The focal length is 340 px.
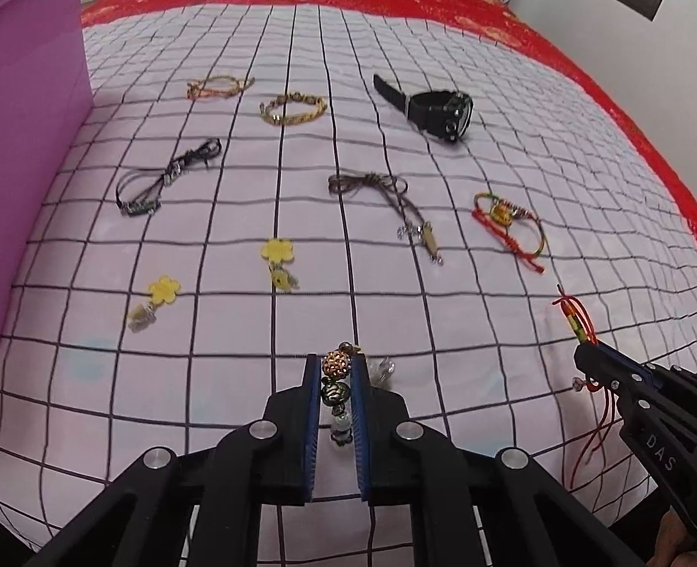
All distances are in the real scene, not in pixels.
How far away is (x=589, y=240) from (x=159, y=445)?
0.403 m

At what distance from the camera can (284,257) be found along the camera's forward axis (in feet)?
0.700

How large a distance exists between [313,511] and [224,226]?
186 millimetres

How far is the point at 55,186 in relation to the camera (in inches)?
8.10

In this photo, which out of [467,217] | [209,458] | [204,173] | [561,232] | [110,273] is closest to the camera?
[209,458]

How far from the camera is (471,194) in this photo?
281 mm

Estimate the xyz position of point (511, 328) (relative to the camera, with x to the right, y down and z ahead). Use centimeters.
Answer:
(11.6, 3.2, 22.1)

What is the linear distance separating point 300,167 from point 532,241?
0.690 feet

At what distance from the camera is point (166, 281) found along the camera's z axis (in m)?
0.192

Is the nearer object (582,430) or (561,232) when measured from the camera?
(582,430)

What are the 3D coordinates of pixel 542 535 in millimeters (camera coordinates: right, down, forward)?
(35, 45, 41)

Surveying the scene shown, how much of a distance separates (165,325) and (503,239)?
25.2cm

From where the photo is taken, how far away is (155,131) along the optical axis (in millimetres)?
258

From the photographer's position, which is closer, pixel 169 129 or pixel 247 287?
pixel 247 287

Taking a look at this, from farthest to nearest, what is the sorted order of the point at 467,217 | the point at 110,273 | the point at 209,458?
the point at 467,217, the point at 110,273, the point at 209,458

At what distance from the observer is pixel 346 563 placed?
0.439 feet

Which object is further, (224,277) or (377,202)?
(377,202)

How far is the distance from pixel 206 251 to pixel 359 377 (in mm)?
152

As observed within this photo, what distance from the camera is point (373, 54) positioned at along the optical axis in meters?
0.425

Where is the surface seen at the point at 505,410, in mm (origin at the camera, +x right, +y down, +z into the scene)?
(100, 80, 189)

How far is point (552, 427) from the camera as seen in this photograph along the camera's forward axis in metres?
0.188

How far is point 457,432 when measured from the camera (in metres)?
0.178

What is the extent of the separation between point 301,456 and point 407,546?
13.4cm
